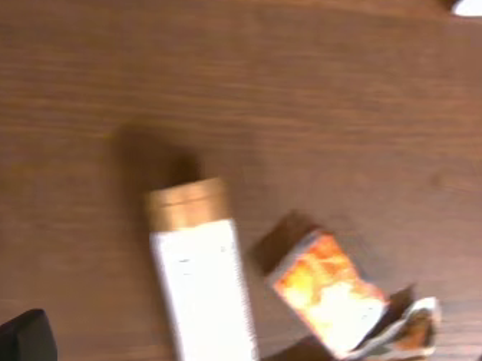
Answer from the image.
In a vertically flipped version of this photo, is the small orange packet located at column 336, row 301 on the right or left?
right
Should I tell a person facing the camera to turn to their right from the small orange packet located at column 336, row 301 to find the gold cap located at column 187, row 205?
yes
